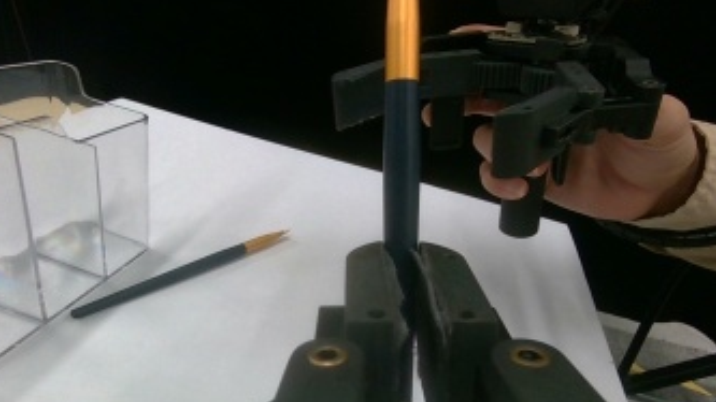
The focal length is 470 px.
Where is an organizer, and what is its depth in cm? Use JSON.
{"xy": [26, 153], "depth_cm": 18.1}
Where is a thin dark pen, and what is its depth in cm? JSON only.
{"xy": [396, 162], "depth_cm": 9.0}
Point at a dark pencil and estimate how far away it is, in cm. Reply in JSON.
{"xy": [263, 241], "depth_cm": 31.8}
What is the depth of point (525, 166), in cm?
15.7
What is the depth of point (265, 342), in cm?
24.6
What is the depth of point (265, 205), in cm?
37.3
